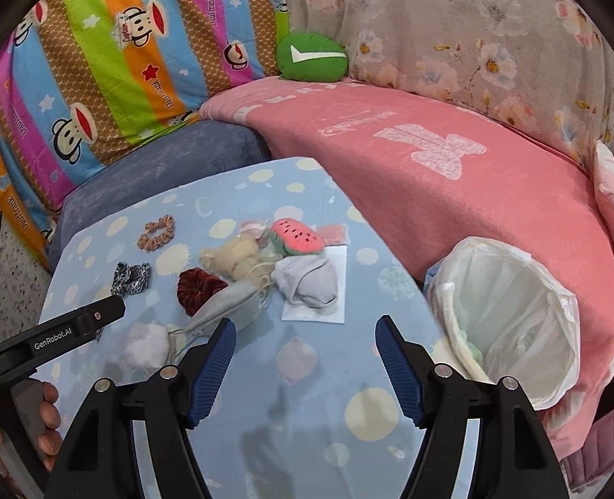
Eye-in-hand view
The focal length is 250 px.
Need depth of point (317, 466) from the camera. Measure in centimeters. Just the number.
16.1

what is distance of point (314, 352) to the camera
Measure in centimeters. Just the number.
24.2

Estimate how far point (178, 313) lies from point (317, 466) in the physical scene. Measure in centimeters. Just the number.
23.8

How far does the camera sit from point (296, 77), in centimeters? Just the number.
102.0

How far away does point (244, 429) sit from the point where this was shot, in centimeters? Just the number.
18.8

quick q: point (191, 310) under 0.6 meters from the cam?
Yep.

